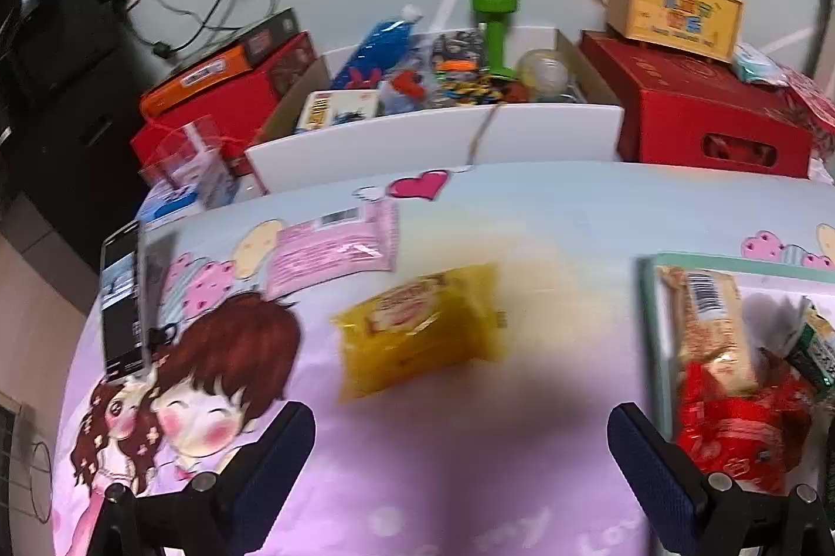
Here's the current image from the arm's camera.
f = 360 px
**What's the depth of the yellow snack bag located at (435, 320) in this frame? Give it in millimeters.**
Maybe 188 mm.

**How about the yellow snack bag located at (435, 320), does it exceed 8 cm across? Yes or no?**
No.

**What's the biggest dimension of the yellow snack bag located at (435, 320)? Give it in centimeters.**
close to 9.1 cm

